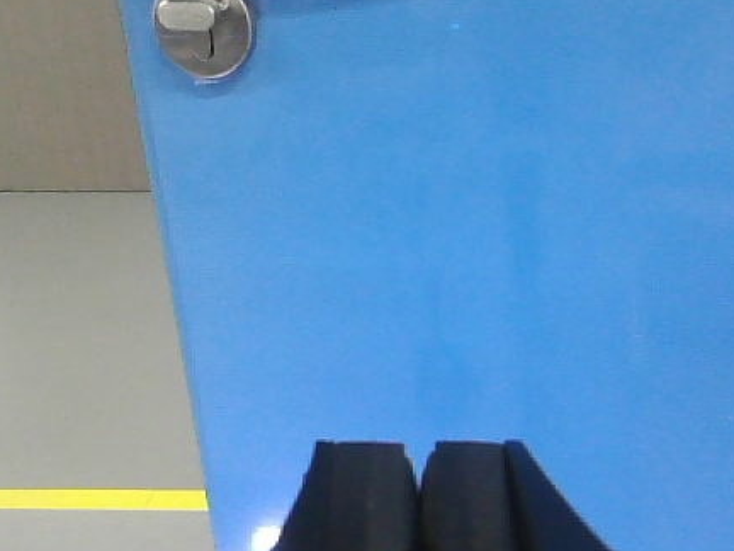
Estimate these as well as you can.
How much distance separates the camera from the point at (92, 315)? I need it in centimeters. 235.6 centimeters.
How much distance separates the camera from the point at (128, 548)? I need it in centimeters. 150.1 centimeters.
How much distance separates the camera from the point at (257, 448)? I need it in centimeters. 53.9 centimeters.
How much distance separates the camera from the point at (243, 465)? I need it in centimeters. 54.7 centimeters.
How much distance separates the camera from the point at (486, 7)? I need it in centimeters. 40.7 centimeters.
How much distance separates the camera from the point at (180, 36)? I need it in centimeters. 43.3 centimeters.
